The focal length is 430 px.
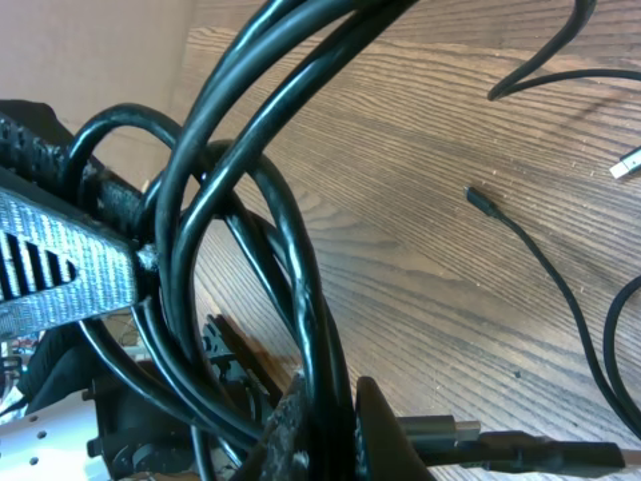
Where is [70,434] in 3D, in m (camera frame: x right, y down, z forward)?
(-0.193, 0.150, 0.346)

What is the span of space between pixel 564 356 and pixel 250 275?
37.5 centimetres

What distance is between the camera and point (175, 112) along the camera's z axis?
82.1cm

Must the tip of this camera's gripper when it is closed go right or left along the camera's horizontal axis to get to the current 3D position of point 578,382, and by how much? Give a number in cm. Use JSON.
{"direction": "right", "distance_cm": 14.6}

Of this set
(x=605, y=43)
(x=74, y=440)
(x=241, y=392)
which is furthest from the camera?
(x=241, y=392)

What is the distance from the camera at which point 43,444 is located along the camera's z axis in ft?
1.114

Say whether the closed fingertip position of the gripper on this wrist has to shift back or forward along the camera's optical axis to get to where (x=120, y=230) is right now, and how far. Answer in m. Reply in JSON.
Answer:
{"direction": "forward", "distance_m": 0.022}

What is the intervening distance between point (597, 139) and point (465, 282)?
12.6 centimetres

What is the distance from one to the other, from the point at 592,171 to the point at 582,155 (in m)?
0.012

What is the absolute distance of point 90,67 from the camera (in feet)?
2.552

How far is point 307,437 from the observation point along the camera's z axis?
0.226 feet

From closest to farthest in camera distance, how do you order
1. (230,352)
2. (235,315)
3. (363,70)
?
(363,70) → (230,352) → (235,315)

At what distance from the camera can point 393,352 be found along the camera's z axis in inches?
13.98

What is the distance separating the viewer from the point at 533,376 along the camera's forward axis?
0.265 m

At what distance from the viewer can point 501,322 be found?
28.5 cm

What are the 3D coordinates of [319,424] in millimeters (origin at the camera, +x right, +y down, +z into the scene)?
(0, 30, 71)

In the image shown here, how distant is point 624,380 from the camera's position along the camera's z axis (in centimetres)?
22.6

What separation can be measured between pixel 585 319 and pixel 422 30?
0.268 m

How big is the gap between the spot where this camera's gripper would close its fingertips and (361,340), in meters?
0.296

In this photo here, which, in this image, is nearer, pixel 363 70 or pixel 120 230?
pixel 120 230

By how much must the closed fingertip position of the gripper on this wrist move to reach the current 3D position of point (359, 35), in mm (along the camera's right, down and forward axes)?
(0, -65, -30)

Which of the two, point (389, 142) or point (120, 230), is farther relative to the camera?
point (389, 142)

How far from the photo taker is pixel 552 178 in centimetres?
26.8

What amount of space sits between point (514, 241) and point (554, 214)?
0.031 metres

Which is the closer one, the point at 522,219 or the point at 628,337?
the point at 628,337

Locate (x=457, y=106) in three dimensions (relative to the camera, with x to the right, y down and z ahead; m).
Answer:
(0.107, -0.105, 0.330)

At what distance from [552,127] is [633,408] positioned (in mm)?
172
